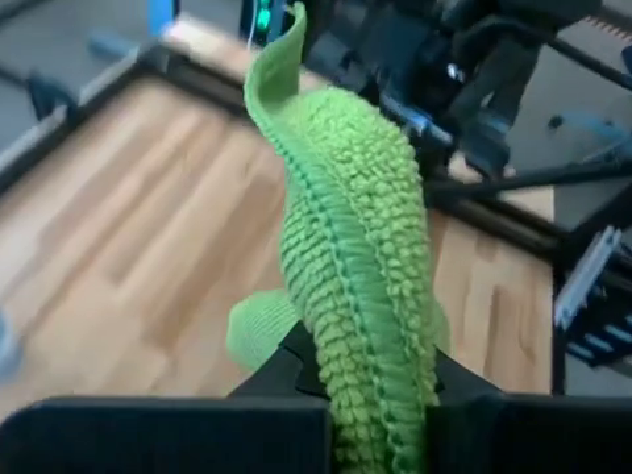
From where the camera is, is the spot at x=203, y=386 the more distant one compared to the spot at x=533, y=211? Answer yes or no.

no

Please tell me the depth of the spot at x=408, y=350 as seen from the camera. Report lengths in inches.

It's 2.7 inches away.

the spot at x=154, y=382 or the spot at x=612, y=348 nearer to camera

The spot at x=154, y=382 is nearer the lens.

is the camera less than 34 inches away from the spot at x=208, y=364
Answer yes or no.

yes

